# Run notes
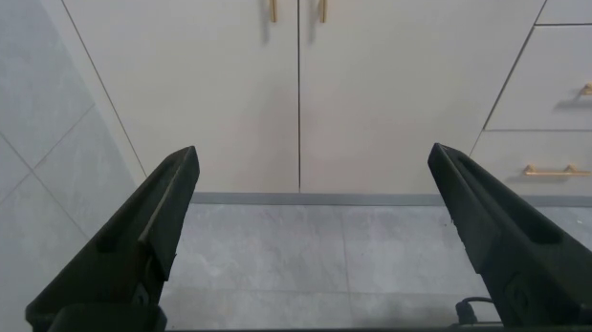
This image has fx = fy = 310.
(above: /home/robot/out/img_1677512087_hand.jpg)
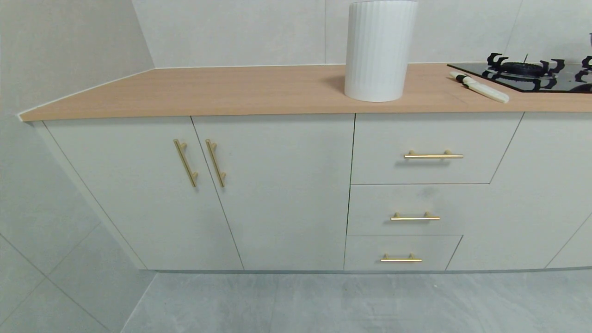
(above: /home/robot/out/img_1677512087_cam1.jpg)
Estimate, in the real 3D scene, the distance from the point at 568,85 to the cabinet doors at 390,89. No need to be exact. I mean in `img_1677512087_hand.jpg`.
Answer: I'd say 377mm.
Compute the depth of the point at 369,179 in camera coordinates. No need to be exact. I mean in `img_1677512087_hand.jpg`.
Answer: It's about 869mm away.
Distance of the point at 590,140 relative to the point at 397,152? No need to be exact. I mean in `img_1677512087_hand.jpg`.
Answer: The distance is about 472mm.
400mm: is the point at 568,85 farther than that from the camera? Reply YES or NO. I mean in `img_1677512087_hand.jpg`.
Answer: YES
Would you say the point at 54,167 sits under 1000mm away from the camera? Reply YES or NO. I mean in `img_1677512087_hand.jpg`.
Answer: YES
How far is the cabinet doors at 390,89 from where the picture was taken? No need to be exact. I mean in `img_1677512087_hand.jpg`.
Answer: It's 668mm away.
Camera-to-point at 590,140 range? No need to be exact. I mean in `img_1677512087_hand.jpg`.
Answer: 769mm, roughly.
